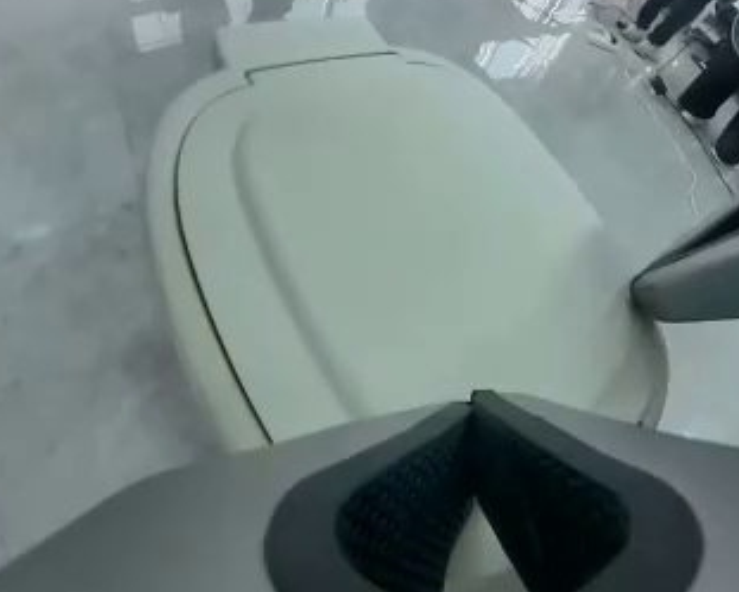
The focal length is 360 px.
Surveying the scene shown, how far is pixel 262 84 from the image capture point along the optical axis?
0.147m

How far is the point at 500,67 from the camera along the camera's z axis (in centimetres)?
81.2

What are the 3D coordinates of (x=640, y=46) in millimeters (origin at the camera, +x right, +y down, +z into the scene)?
(1271, -1203, 1144)

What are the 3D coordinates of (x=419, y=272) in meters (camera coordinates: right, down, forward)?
(0.018, -0.009, 0.134)

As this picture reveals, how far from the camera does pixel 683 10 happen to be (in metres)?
0.899

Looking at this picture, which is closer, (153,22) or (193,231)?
(193,231)

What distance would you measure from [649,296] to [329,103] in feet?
0.542

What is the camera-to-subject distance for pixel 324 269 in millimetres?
131

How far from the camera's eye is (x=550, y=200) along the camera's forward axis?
0.500 ft

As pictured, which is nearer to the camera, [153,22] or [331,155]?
[331,155]

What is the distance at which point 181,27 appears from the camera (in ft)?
2.114

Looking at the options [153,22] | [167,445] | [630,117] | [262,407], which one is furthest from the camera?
[630,117]

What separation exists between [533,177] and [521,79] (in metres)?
0.908

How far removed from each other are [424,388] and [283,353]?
48 millimetres

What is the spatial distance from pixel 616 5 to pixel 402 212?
2.510 m

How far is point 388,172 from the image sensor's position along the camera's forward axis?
0.142 metres

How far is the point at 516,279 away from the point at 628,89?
4.715 ft

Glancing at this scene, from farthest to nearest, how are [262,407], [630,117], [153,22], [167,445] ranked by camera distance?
[630,117]
[153,22]
[167,445]
[262,407]

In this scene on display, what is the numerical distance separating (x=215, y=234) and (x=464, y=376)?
0.339ft

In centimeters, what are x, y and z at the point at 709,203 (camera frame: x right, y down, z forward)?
(114.1, -27.9, 84.4)

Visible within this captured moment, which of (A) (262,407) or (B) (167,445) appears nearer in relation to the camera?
(A) (262,407)

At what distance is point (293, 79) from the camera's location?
0.149 metres

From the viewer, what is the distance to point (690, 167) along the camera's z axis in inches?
34.98
